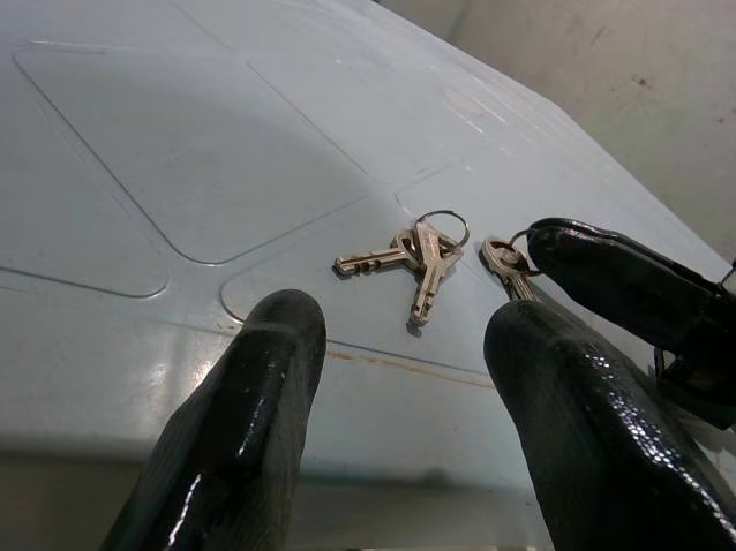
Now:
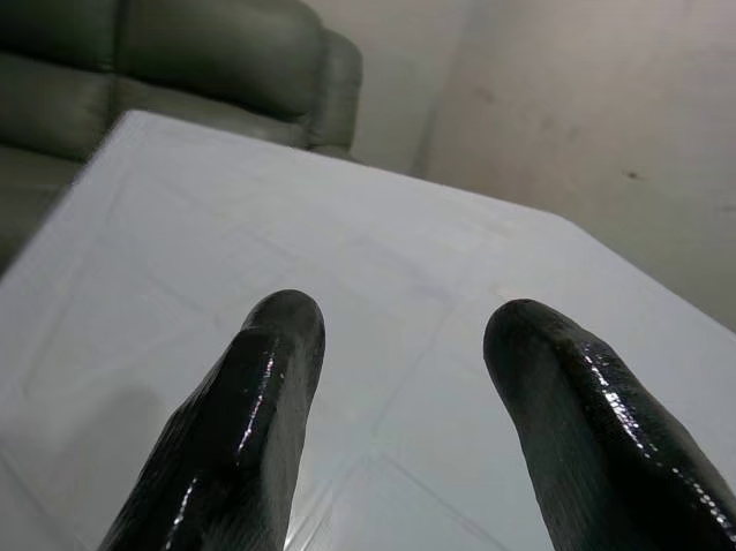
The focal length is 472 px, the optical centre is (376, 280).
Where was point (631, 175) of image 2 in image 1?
[641, 82]
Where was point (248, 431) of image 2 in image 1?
on the gripper
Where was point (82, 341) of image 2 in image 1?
out of view
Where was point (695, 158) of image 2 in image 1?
[708, 67]
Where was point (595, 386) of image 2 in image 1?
on the gripper
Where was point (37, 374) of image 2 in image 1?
out of view
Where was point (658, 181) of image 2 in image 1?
[665, 89]
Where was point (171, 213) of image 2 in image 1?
out of view
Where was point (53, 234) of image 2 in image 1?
out of view
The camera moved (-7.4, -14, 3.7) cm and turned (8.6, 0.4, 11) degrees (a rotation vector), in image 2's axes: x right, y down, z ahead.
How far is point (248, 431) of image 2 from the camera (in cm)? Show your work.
Same point in image 1: it moves with the camera, so can't triangulate
Depth by eye ≈ 6.0 cm
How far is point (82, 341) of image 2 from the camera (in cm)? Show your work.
Same point in image 1: out of view, so can't triangulate
Depth by eye ≈ 22.1 cm
